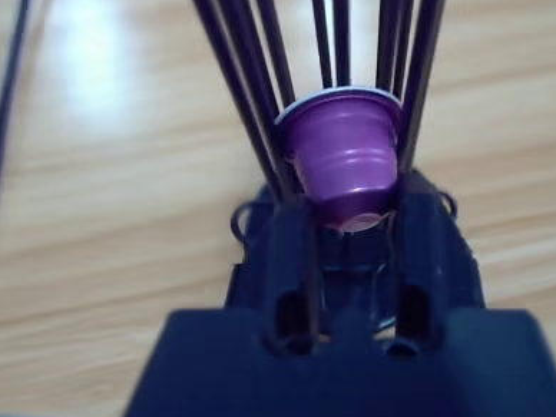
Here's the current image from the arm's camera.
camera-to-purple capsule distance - 9.9 cm
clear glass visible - No
